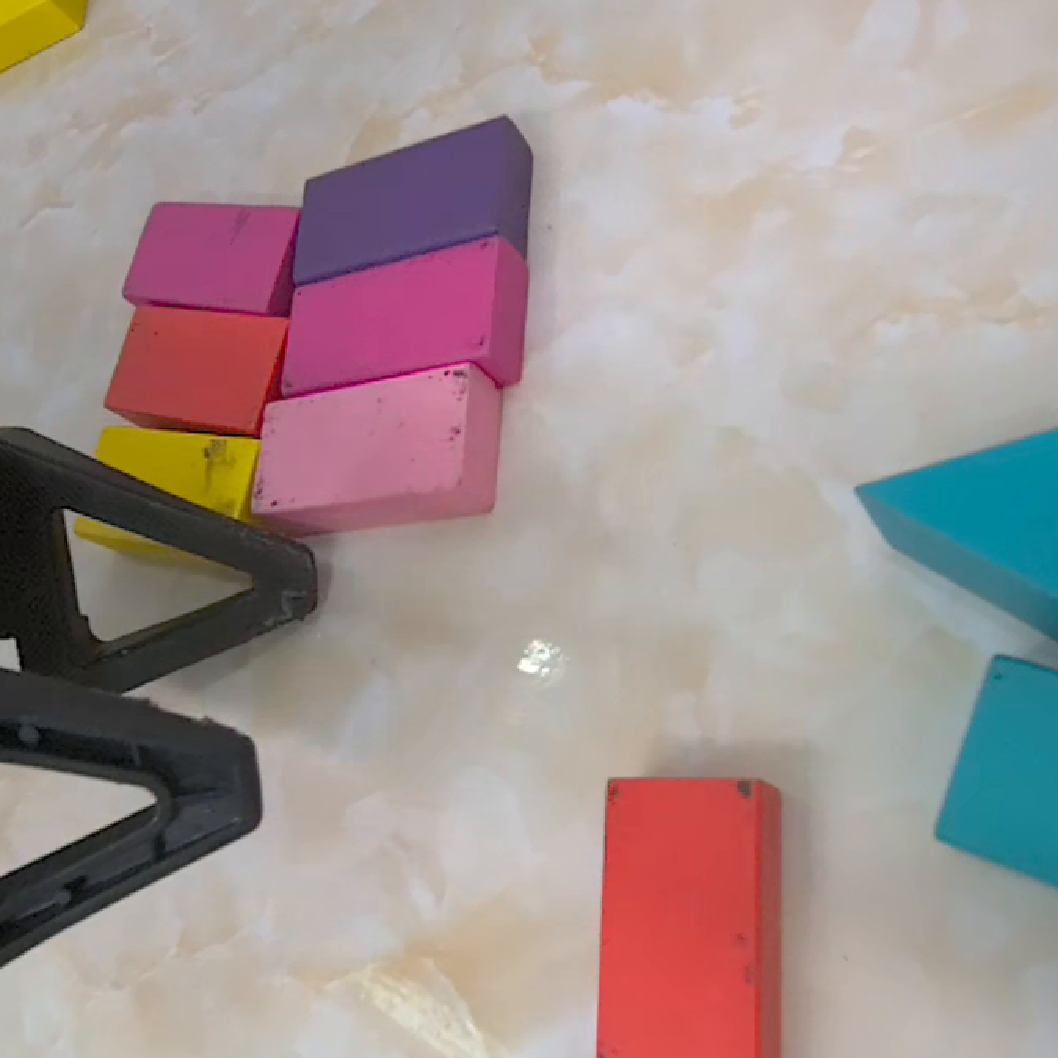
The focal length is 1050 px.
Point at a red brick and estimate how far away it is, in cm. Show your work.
Location: (196, 365)
Endpoints: (189, 429), (203, 311)
Apparent size = sqrt((203 - 189)^2 + (429 - 311)^2) = 119 px
Actual size: about 3.1 cm
Distance = focal length * actual size / apparent size = 1050 * 3.1 / 119 = 27.4 cm
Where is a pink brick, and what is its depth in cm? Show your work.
Location: (384, 444)
Endpoints: (367, 383), (388, 524)
Apparent size = sqrt((388 - 367)^2 + (524 - 383)^2) = 143 px
Actual size: about 3.2 cm
Distance = focal length * actual size / apparent size = 1050 * 3.2 / 143 = 23.5 cm
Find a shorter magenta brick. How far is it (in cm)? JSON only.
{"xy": [212, 256], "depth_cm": 28.7}
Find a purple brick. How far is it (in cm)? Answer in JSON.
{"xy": [416, 201], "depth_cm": 25.4}
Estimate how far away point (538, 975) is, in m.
0.209
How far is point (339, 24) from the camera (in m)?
0.307
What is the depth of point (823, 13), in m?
0.230
